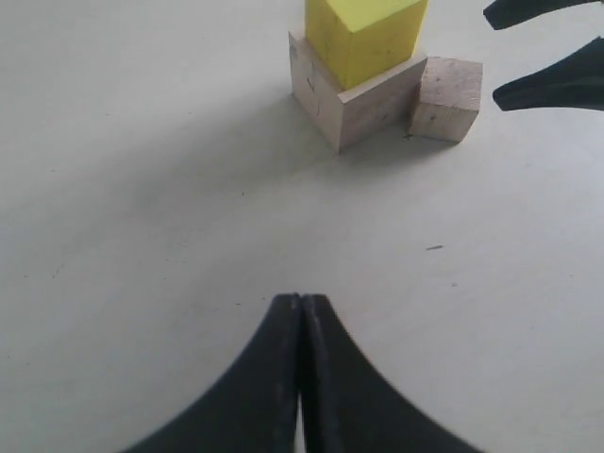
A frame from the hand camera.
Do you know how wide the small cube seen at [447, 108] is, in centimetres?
approx. 4.8 centimetres
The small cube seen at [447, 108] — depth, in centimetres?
approx. 37.5 centimetres
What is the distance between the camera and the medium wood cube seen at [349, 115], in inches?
approx. 14.3 inches
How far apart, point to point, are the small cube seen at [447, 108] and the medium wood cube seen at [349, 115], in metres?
approx. 0.081 metres
